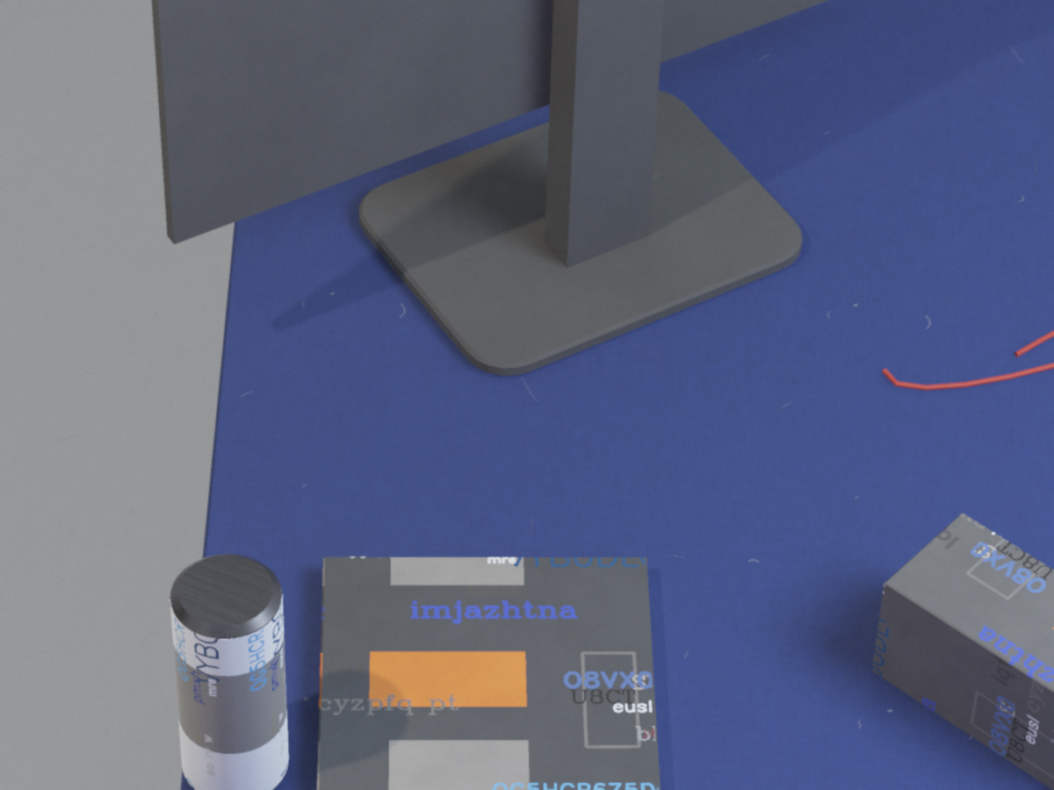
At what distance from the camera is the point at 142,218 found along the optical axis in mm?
3383

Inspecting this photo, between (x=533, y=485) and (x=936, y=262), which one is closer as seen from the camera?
(x=533, y=485)

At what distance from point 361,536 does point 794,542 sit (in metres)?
0.231

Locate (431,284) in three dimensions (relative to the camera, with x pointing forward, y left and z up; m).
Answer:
(2.002, 0.054, 0.063)

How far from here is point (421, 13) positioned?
6.093 ft

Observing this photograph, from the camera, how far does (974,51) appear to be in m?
2.174

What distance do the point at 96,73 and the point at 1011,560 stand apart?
1.915 metres

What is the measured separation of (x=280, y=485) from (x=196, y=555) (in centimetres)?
119.1

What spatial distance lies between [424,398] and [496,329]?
2.38 inches

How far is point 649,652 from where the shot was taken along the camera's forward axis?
1.811 m

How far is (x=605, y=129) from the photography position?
1.954 meters

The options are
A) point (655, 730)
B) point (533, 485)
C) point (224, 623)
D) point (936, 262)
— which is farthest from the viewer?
point (936, 262)

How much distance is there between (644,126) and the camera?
6.465 feet

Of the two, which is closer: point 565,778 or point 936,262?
point 565,778

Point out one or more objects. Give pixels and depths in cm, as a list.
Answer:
- monitor [501,206]: 205.0 cm

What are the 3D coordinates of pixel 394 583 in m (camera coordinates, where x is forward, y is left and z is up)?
(1.840, 0.069, -0.098)

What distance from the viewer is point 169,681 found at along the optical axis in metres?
2.981

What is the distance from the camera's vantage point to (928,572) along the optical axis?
177.8 centimetres
